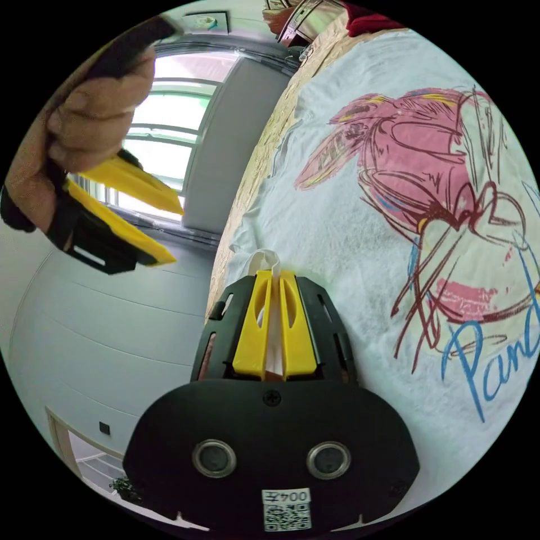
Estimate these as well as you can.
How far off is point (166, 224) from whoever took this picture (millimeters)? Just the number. 2035
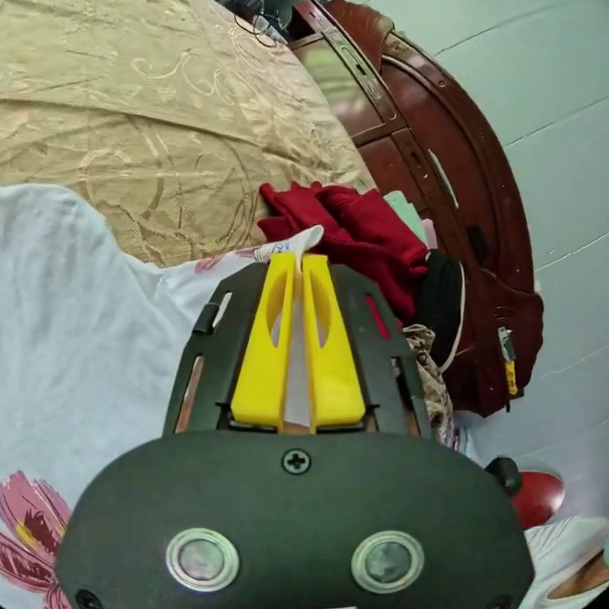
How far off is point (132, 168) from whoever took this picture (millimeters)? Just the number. 217
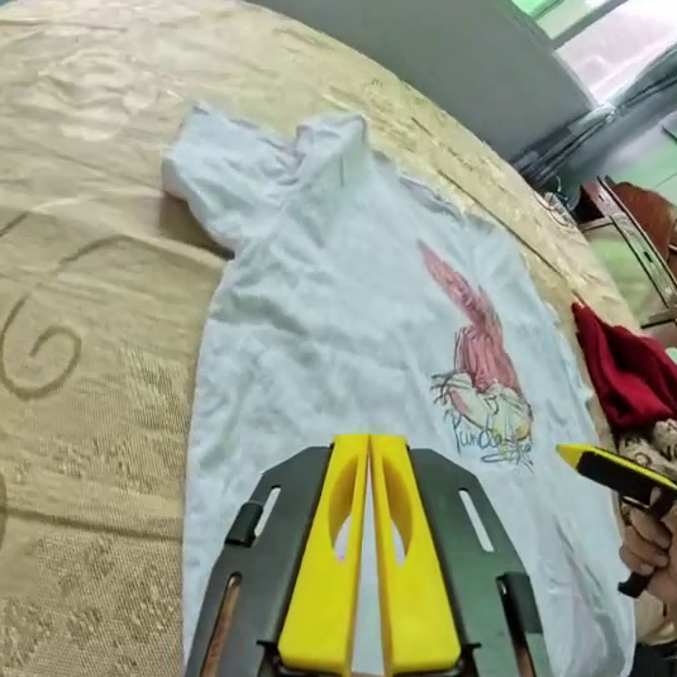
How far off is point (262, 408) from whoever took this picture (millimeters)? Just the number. 214
